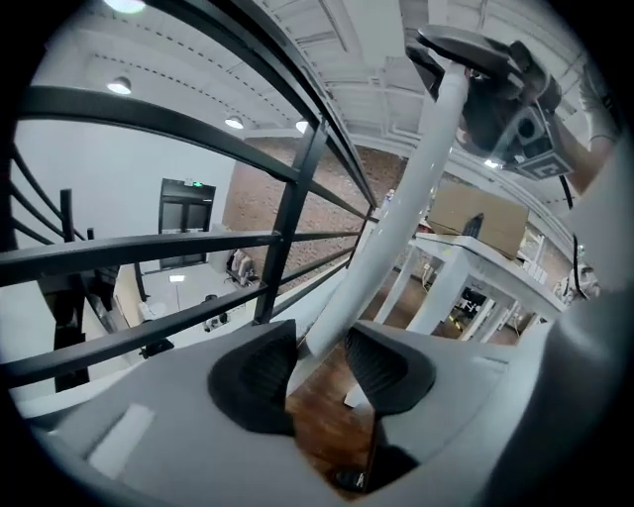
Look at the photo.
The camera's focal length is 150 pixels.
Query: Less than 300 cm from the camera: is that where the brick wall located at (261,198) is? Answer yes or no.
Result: No.
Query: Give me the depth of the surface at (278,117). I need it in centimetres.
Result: 345.0 cm from the camera.
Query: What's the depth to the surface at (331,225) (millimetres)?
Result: Somewhere near 3576 mm.
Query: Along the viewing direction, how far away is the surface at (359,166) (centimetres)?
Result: Looks like 67.3 cm.
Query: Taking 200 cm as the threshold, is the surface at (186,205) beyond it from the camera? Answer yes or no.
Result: Yes.
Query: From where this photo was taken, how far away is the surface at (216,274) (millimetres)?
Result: 4916 mm.
